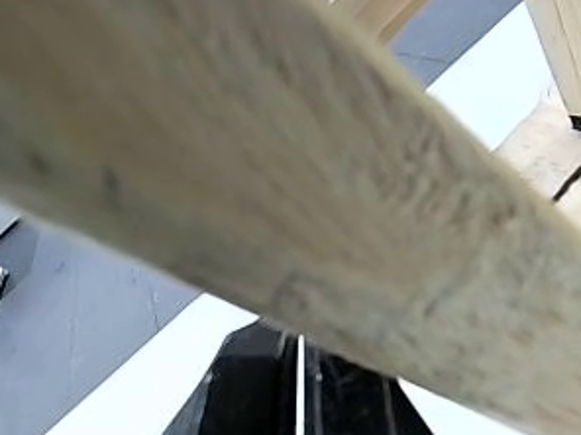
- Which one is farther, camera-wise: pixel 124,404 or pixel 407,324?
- Pixel 124,404.
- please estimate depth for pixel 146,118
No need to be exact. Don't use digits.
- Five centimetres.
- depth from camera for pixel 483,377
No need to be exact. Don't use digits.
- Six centimetres.
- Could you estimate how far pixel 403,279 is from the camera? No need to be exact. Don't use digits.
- Six centimetres.
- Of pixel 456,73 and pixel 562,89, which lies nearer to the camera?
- Pixel 562,89.
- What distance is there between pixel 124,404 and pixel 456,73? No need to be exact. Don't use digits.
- Thirty-five centimetres.
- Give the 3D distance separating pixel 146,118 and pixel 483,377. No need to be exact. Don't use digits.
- Four centimetres.
